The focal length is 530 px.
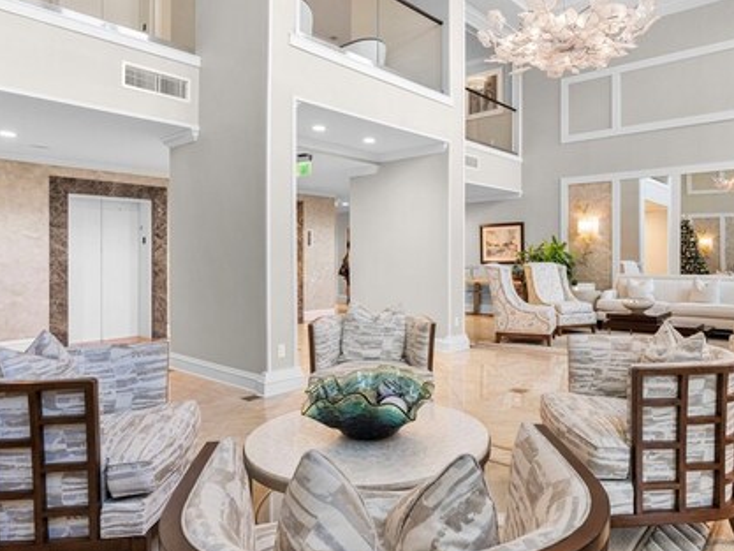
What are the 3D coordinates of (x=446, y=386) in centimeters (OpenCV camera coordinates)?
(74, 103, 484)

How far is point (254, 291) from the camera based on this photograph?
15.4ft

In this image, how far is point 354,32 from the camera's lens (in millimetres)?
5918

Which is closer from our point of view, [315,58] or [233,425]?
[233,425]

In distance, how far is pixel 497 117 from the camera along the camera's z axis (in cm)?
948

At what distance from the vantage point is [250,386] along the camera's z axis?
15.5ft

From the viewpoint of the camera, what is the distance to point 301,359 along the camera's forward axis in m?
6.22

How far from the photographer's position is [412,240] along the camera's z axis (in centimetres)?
686

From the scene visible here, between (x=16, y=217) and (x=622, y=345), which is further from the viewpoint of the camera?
(x=16, y=217)

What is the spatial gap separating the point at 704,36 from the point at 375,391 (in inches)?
341

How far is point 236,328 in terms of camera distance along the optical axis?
4.89 meters

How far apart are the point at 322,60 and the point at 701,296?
603cm

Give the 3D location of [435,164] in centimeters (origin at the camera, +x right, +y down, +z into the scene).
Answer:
(88, -139, 658)

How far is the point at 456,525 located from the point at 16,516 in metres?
1.80

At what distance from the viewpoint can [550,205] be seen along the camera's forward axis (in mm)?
9414

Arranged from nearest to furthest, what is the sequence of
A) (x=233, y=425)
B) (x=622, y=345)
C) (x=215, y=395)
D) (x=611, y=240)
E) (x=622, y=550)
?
(x=622, y=550) → (x=622, y=345) → (x=233, y=425) → (x=215, y=395) → (x=611, y=240)

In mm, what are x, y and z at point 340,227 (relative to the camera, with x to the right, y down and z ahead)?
(-671, -1294, 14490)

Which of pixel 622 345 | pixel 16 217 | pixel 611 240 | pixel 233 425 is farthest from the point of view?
pixel 611 240

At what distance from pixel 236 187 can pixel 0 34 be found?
1.92 m

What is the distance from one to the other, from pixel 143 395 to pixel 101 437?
0.59 meters

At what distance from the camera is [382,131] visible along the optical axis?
5.92 meters

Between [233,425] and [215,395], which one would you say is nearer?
[233,425]

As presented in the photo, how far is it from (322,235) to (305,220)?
54cm
